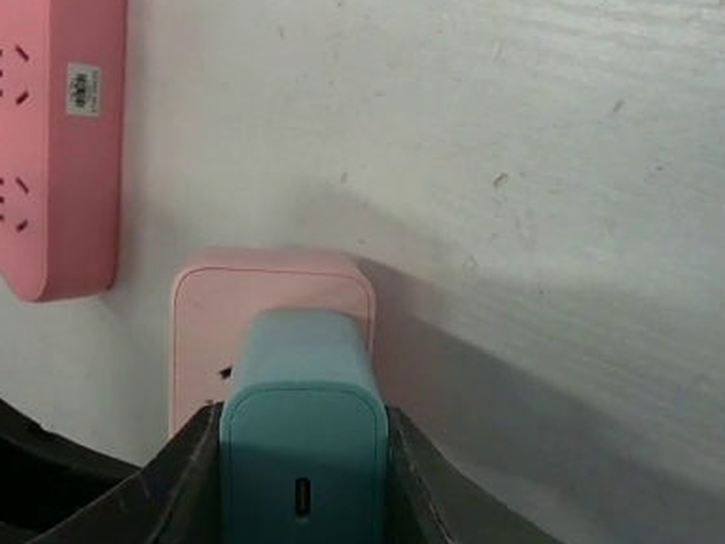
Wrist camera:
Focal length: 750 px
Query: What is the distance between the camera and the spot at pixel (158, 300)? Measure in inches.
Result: 9.8 inches or so.
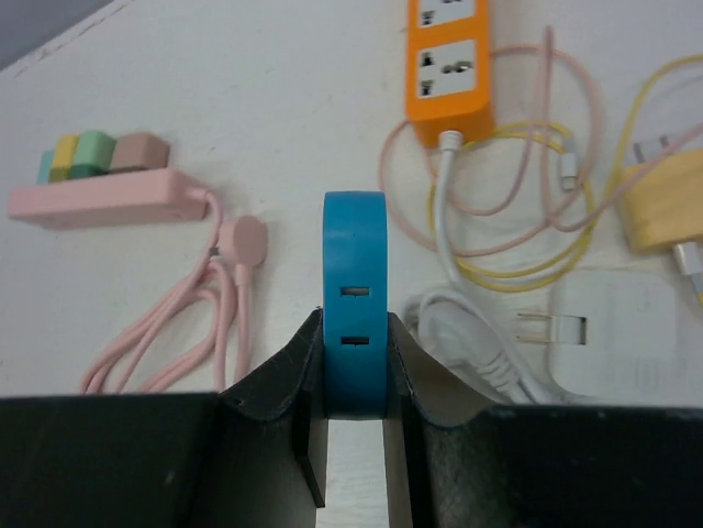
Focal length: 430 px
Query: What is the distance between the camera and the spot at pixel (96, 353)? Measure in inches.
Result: 14.7 inches or so.
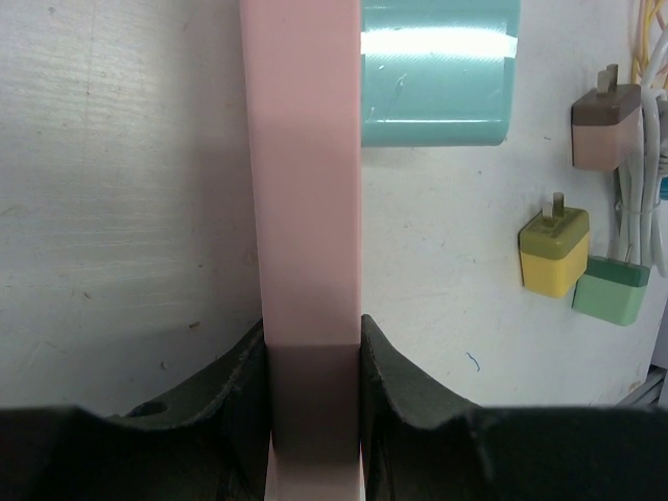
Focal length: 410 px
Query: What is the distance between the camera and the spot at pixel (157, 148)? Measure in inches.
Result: 4.5 inches or so.
